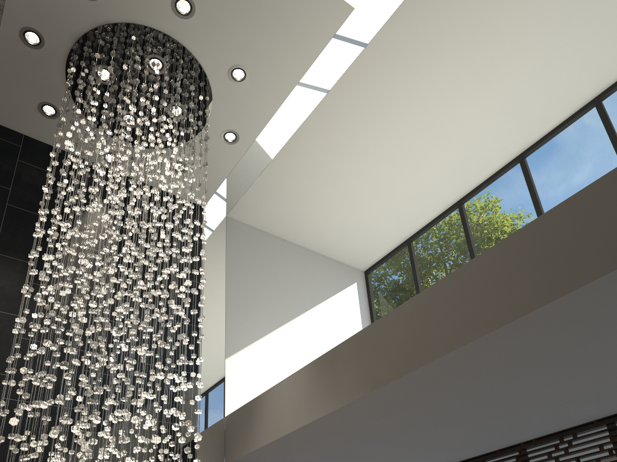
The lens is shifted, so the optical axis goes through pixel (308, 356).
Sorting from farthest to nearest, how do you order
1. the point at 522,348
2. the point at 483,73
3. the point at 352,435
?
the point at 483,73, the point at 352,435, the point at 522,348

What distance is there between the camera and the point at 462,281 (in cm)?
313

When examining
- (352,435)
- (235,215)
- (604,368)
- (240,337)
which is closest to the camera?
(604,368)

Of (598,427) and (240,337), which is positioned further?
(240,337)

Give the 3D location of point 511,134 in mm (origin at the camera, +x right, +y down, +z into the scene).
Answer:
(2186, -2388, 5601)

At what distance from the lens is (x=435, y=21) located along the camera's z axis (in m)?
4.45

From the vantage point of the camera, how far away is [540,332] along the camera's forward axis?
2.92 meters

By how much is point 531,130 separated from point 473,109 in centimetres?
78

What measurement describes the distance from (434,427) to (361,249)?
3545mm

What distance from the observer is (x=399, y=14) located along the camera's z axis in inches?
172

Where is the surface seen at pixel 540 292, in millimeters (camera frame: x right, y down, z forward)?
(1199, -326, 2688)

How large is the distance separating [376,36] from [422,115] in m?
1.01

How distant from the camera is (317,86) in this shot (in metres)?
4.93

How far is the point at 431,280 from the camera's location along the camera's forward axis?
6591mm

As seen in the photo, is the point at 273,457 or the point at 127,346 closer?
the point at 127,346

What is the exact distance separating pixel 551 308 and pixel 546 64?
347 centimetres

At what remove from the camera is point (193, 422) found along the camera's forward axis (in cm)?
506

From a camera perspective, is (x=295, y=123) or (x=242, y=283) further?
(x=242, y=283)

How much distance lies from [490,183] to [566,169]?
3.12 feet

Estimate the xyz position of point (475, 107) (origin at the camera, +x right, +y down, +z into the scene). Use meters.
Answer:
(1.69, -2.51, 5.27)

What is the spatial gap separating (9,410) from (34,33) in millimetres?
3182

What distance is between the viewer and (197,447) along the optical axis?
335 cm

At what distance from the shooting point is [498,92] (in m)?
5.12
